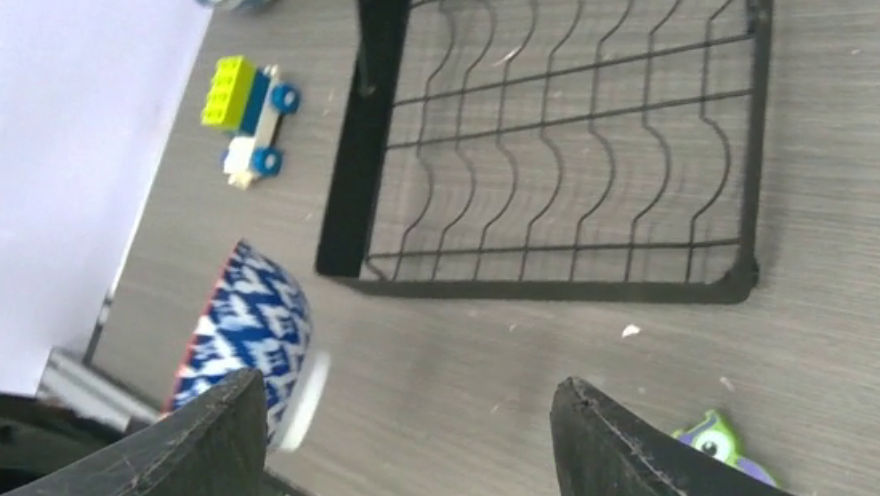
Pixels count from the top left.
In the photo, the dish rack at pixel <550, 156> is found to the right of the gripper.
The fingertips would come level with the dish rack at pixel <550, 156> after a forward move of 12.1 in.
